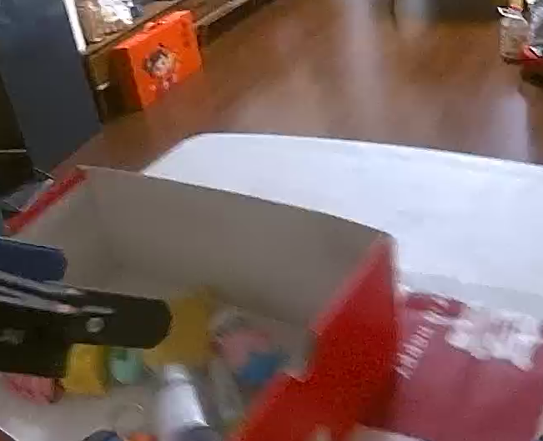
additional distance pixel (133, 18) beyond pixel (520, 130): 0.69 m.
spatial distance pixel (250, 8) to pixel (520, 130): 2.18 m.
measured depth of pixel (268, 378): 0.39 m.
pixel (393, 61) depth value: 2.76 m.
farther target (pixel (280, 85), pixel (499, 319)): Pixel (280, 85).
distance from pixel (499, 319) to pixel (393, 61): 2.50 m.
sensor-to-pixel (250, 8) distance: 3.74 m.
